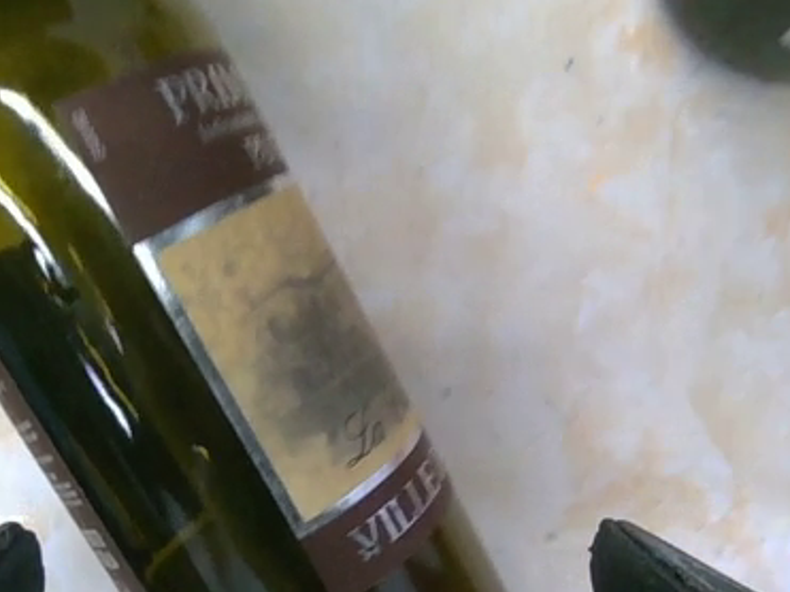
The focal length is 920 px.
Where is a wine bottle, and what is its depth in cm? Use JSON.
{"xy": [86, 190], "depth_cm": 15.2}
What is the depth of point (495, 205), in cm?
24.0
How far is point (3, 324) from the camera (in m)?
0.160
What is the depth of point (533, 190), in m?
0.241
